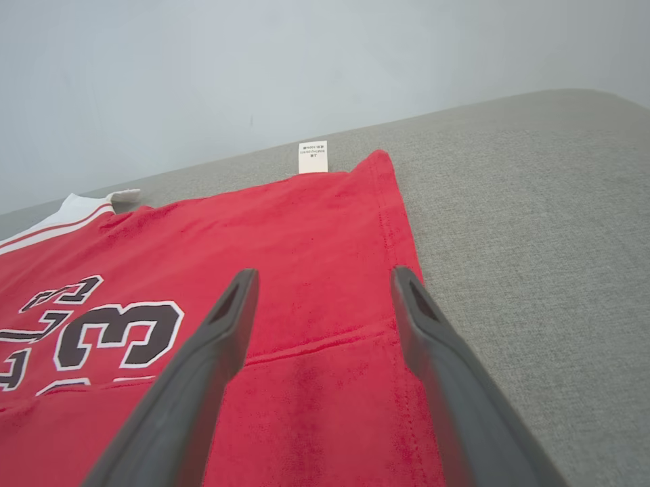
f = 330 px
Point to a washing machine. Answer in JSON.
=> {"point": null}
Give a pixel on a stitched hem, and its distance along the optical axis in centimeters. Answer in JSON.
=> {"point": [395, 222], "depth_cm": 22}
